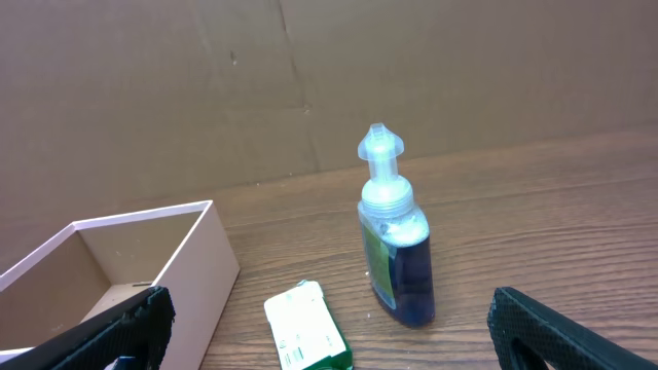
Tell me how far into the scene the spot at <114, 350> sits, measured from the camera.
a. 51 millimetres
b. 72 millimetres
b
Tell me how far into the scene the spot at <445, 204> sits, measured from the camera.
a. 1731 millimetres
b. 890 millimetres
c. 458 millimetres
c
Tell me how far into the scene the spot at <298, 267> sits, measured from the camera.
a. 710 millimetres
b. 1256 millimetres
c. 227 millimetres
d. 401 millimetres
d
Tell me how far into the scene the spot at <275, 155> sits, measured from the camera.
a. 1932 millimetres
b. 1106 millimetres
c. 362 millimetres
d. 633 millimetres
d
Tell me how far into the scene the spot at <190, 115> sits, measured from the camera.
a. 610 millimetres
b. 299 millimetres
a
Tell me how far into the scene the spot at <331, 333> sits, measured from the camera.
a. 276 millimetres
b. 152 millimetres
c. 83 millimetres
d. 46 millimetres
a
